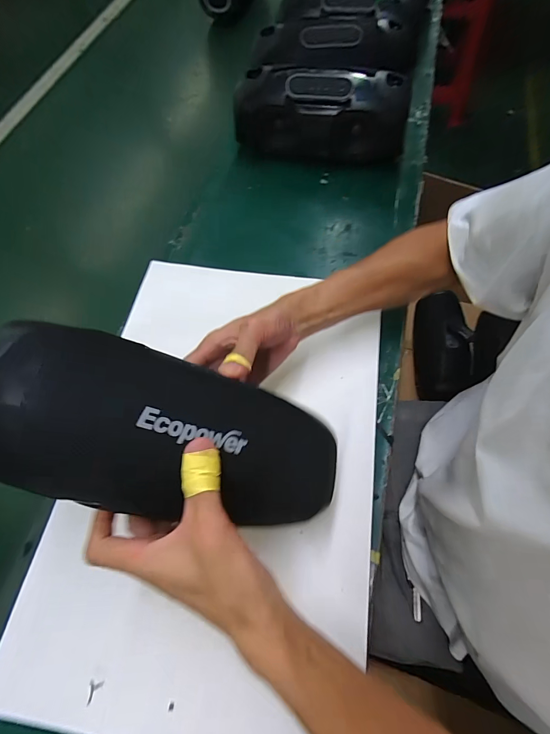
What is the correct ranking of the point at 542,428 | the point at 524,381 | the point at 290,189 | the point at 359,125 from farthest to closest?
the point at 290,189, the point at 359,125, the point at 524,381, the point at 542,428

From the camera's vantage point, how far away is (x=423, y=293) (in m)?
0.42

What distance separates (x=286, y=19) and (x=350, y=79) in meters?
0.23

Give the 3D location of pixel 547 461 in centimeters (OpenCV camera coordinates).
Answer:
(17.6, 6.1, 21.9)

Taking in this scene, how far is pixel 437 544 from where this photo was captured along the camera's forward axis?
40.0cm

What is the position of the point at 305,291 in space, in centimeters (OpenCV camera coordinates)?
(3.6, -8.8, 39.3)

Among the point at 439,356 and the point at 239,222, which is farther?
the point at 439,356

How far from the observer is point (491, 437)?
0.28 meters

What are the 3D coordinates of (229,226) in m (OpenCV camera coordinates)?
(-0.080, -0.246, 0.589)

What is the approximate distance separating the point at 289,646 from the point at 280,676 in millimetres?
17

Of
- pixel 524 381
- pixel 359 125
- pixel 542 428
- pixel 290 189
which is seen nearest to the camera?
pixel 542 428

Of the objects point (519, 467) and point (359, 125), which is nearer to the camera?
point (519, 467)

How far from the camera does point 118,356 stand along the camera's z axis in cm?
27.3

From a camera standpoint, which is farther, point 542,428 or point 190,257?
point 190,257

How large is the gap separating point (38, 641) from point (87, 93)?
42.40 inches

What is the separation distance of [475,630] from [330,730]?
183 mm

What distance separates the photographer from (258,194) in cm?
61.7

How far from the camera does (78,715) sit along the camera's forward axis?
33.2cm

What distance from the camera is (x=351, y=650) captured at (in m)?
0.32

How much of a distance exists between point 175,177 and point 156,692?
1.06 m

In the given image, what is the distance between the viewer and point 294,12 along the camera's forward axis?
2.053 ft

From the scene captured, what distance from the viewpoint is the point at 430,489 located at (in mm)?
445

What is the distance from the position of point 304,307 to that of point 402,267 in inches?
4.91
